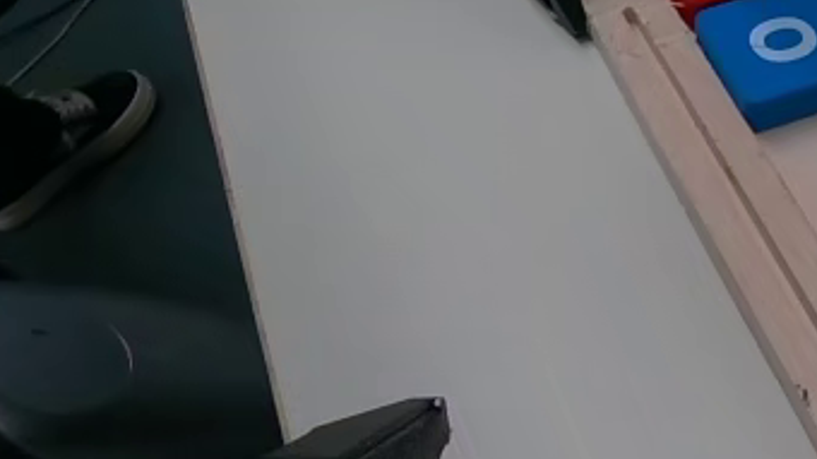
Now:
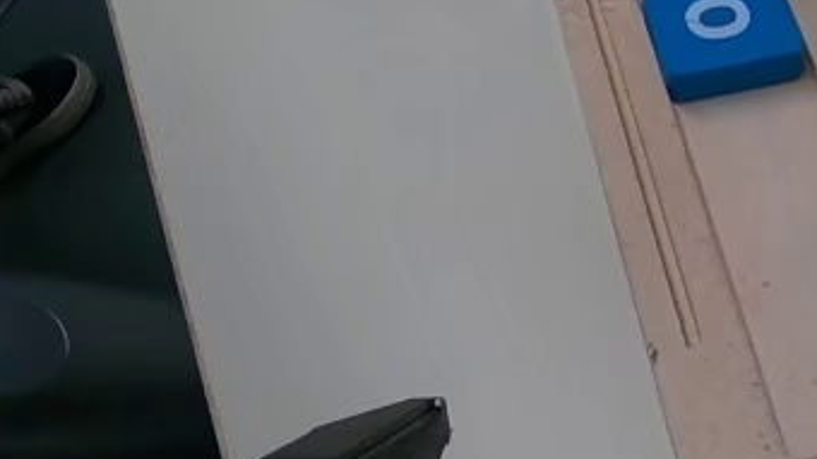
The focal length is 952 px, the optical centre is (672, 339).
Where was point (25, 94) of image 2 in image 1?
[87, 107]
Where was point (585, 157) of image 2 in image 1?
[682, 188]
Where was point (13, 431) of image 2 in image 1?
[74, 450]
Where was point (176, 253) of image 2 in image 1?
[255, 281]
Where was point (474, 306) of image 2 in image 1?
[567, 345]
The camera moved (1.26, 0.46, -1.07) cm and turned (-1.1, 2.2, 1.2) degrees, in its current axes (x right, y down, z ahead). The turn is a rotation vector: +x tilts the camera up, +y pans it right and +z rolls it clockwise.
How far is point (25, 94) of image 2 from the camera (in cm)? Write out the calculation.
Match in image 1: (87, 107)
Lens distortion: too large to triangulate
Depth by eye ≈ 106.9 cm
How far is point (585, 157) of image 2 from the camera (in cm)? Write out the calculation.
Match in image 1: (682, 188)
Lens distortion: small
Without the rotation = (682, 188) rotated by (1.1, -2.2, -1.2) degrees = (642, 169)
Parallax in x = 642 - 585 = 57 px
Pixels from centre = 642 - 672 = -30 px
Depth = (focal length * move right - pixels from centre * move ahead) / parallax = (952 * 1.26 - (-30) * (-1.07)) / 57 = (1199.52 - 32.1) / 57 = 1167.42 / 57 = 20.5 cm
